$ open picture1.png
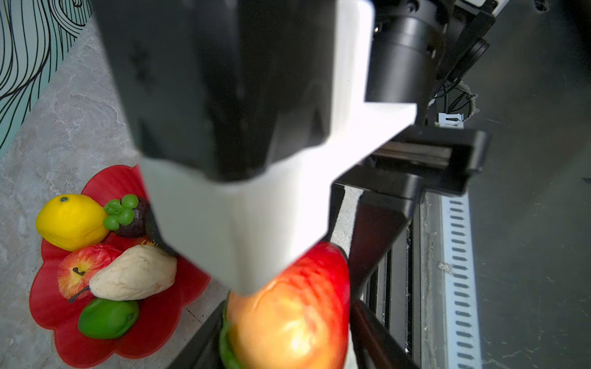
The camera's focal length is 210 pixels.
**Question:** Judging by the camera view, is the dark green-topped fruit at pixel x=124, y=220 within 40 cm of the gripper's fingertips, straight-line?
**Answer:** yes

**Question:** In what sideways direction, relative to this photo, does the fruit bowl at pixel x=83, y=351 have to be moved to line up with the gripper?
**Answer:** right

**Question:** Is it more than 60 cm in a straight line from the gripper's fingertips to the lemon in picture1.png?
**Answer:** no

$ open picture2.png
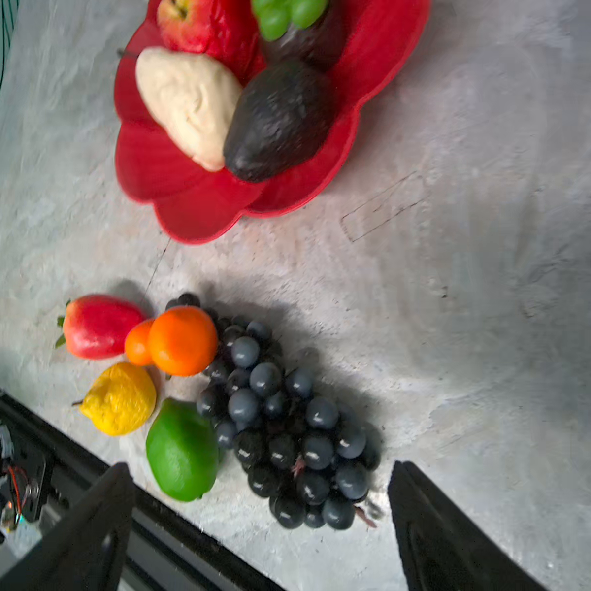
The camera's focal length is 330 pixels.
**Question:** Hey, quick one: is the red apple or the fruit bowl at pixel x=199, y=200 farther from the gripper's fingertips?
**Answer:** the red apple

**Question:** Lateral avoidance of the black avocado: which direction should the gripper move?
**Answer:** left

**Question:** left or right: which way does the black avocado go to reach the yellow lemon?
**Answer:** left

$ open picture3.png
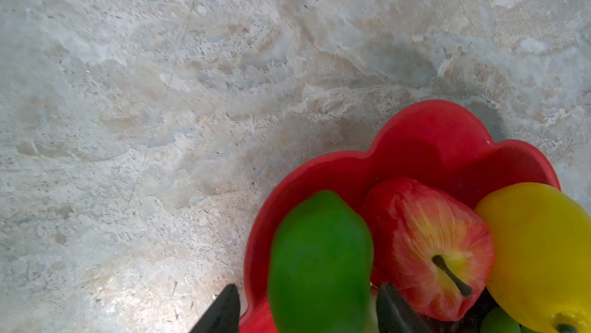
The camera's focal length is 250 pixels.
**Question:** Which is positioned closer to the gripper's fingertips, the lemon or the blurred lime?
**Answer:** the blurred lime

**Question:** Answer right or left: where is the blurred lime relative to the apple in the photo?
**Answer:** left

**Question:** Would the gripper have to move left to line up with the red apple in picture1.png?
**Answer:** yes

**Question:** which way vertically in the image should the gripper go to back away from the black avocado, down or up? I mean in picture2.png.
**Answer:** down

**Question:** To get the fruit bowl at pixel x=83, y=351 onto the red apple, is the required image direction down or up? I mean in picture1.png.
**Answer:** up

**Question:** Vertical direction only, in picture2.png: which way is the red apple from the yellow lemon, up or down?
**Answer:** up

